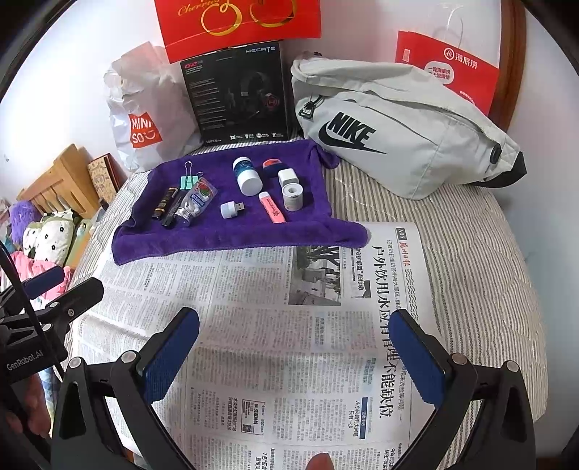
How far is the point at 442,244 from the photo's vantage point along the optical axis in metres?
0.281

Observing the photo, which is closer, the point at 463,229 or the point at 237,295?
the point at 237,295

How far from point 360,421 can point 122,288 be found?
0.373m

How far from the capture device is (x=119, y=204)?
0.401 m

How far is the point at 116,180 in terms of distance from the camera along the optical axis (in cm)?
65.6

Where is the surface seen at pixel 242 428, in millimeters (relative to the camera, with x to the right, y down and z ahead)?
(-53, 185, 165)

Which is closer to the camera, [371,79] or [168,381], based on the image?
[168,381]

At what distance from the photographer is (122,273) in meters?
0.290

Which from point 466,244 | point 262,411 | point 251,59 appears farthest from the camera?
point 251,59

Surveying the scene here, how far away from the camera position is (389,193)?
34.9 centimetres

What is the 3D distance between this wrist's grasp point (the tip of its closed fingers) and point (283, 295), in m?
0.132

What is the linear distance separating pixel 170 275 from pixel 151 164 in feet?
1.105

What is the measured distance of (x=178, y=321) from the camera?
0.088 metres

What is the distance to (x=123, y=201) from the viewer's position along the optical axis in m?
0.406

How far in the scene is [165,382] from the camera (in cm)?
6.4

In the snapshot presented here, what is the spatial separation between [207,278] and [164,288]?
0.072 meters

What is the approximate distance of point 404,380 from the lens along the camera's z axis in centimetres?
18.3

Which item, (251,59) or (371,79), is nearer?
(371,79)

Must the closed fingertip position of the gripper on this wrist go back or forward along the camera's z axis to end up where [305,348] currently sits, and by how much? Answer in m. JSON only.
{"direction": "forward", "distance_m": 0.083}

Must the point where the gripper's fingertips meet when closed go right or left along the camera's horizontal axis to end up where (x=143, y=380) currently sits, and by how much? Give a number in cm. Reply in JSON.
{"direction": "left", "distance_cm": 5.3}

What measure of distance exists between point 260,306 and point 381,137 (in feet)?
0.966

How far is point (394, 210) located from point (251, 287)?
0.799 ft

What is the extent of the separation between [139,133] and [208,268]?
0.356 meters

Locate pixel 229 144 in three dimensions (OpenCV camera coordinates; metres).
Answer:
(-0.154, -0.245, 0.479)

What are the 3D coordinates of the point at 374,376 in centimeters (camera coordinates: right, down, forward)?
(8.2, 13.3, 18.9)

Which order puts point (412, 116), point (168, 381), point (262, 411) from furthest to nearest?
point (412, 116)
point (262, 411)
point (168, 381)

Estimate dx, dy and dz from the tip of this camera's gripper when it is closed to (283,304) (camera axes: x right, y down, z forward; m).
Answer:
(-0.014, 0.031, 0.122)
